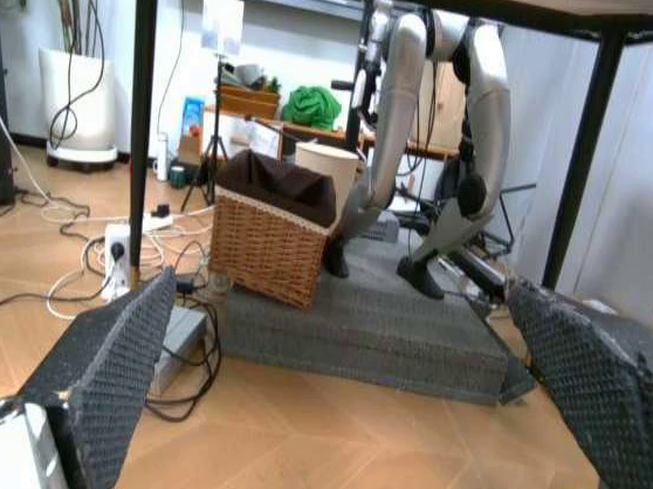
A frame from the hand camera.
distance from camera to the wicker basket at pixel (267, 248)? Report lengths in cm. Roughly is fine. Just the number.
100
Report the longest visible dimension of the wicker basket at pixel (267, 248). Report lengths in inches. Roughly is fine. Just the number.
11
